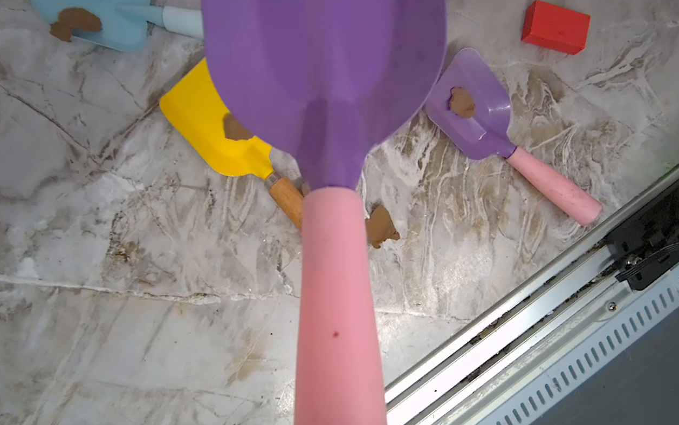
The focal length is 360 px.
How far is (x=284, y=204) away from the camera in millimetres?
326

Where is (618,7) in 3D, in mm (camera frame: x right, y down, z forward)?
(285, -193, 396)

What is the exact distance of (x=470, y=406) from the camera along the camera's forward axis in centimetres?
36.4

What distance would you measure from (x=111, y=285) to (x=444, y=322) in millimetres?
318

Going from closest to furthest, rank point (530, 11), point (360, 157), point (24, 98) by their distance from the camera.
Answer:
1. point (360, 157)
2. point (24, 98)
3. point (530, 11)

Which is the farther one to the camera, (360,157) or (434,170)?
(434,170)

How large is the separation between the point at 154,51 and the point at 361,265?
1.073 feet

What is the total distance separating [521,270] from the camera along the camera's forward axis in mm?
376

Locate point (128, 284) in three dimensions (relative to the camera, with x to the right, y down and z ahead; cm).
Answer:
(-19.1, 6.2, 32.5)

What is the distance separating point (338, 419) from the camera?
7.4 cm

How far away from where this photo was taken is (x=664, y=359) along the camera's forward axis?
397 millimetres

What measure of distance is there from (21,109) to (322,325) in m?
0.367

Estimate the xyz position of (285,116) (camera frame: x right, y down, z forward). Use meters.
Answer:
(-0.016, -0.026, 0.111)

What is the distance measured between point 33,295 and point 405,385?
353mm

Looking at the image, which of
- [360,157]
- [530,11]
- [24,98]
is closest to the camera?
[360,157]

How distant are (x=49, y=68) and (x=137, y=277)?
17.6cm

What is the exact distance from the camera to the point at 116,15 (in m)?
0.327

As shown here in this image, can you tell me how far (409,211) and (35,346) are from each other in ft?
1.179

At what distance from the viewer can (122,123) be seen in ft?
1.084

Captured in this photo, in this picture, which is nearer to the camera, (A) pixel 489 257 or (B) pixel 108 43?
(B) pixel 108 43

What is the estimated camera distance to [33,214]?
1.042 feet

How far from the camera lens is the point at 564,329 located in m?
0.381

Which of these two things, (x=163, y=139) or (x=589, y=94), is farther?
(x=589, y=94)
